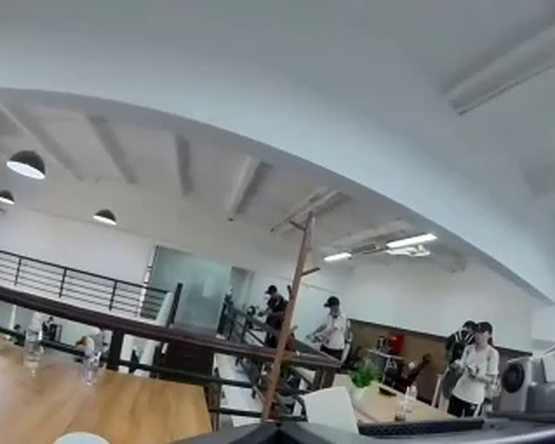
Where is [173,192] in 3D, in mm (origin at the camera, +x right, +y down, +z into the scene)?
(-2369, -741, 5954)

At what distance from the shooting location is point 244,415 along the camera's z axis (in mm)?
1165

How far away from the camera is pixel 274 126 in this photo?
153.3 centimetres

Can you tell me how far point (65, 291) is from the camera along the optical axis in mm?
4924

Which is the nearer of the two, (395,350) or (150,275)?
(395,350)

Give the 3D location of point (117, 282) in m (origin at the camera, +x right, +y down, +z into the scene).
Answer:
(-3.697, 1.233, 5.403)

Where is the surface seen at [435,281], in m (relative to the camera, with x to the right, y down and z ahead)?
(2.998, 0.984, 4.420)

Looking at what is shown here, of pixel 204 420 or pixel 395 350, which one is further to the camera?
pixel 395 350

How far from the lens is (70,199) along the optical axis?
5.350m

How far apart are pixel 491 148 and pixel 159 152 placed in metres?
5.006

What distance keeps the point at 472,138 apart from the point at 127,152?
537.4 centimetres

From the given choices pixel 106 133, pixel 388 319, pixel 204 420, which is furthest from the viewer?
pixel 388 319

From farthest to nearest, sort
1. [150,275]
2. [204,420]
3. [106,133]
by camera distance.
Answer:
[150,275]
[106,133]
[204,420]

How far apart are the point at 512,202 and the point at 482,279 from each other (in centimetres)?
213.8

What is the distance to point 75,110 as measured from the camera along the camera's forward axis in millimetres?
1368

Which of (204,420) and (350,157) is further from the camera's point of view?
(350,157)

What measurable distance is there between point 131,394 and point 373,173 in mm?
1748

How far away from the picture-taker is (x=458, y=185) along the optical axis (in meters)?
1.960

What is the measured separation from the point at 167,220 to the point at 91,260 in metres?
2.044

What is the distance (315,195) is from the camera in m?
4.915

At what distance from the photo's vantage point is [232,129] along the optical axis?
1442 millimetres

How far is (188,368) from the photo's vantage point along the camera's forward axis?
4.176 metres

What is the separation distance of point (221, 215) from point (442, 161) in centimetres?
502.4
